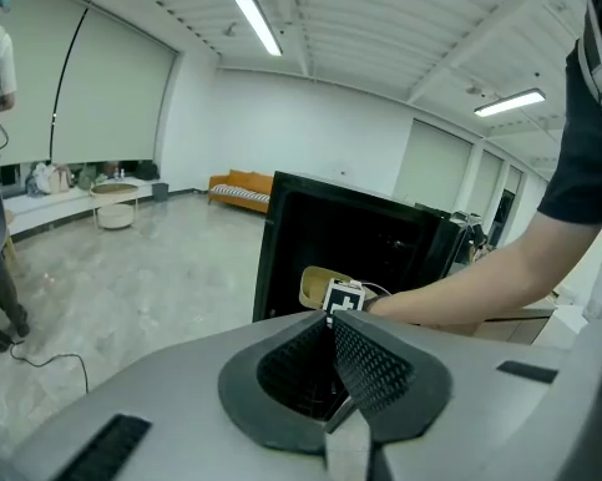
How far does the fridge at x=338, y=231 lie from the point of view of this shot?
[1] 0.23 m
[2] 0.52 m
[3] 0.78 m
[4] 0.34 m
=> [2]
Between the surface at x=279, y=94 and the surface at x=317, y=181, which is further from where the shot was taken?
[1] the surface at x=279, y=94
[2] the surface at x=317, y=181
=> [1]
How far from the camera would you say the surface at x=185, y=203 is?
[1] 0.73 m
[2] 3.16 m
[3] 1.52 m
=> [2]
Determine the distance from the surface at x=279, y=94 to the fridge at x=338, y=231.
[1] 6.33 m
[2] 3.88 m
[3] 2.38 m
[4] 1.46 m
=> [2]
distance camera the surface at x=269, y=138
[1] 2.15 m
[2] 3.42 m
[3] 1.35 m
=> [2]
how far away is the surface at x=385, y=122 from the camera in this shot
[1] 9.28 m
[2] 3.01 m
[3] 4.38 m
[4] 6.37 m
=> [2]
